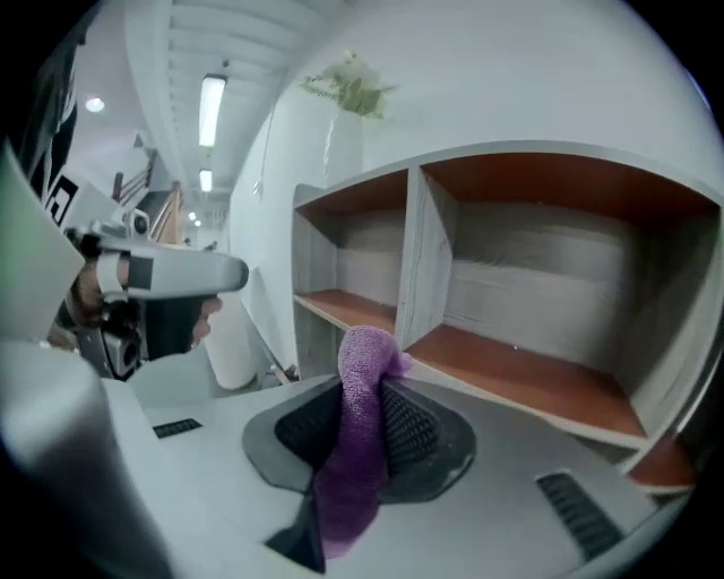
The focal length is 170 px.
Tell me how far it is between the red-brown board @ x=509, y=374 and pixel x=451, y=164. Give it in centimeters. Return JSON. Answer: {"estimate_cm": 22.4}
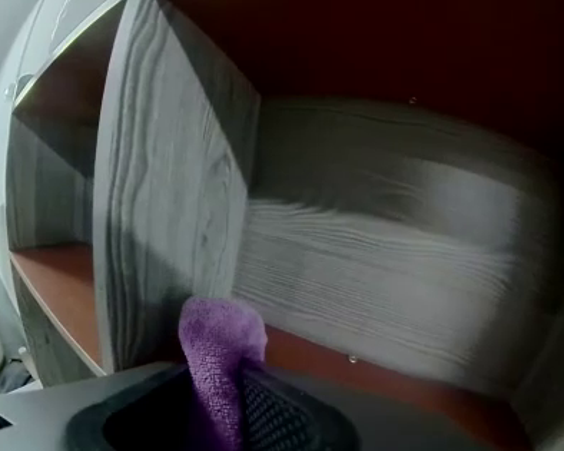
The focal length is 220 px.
Tell me how far it is between the purple cloth @ x=218, y=351 and pixel x=149, y=337. Give it in centimeters. Return JSON. Answer: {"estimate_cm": 5.1}
